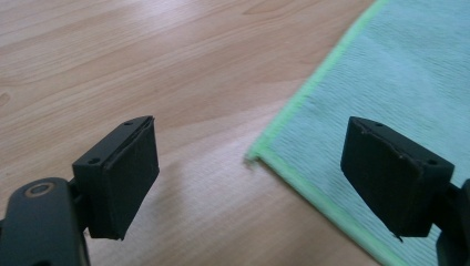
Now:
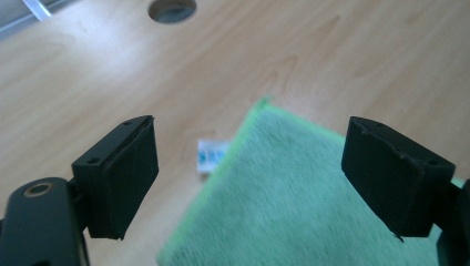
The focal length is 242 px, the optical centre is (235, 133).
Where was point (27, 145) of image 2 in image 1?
out of view
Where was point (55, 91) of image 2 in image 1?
out of view
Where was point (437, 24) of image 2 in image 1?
out of view
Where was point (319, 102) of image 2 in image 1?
out of view
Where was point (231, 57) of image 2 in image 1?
out of view
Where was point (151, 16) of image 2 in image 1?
out of view
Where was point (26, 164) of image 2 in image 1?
out of view
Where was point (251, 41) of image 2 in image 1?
out of view
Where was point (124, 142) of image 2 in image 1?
on the gripper
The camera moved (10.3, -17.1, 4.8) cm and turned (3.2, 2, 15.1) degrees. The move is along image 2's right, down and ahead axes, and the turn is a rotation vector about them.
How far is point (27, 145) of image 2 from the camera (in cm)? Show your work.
Same point in image 1: out of view, so can't triangulate
Estimated depth: about 17.3 cm
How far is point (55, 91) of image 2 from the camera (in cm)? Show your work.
Same point in image 1: out of view, so can't triangulate
Estimated depth: about 19.6 cm
